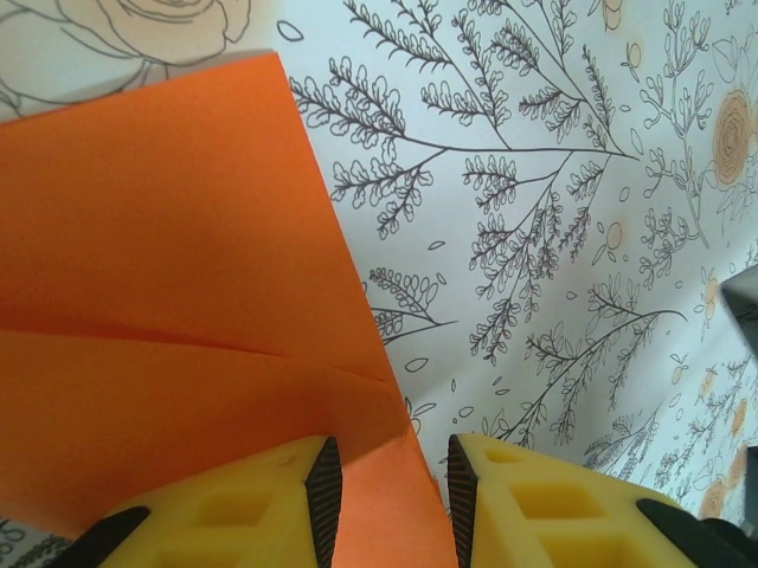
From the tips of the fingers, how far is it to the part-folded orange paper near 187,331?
0.047 metres
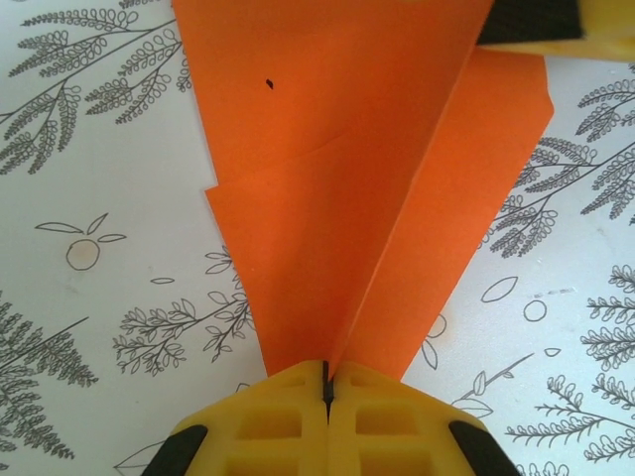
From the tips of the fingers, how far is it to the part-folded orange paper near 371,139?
0.062 metres
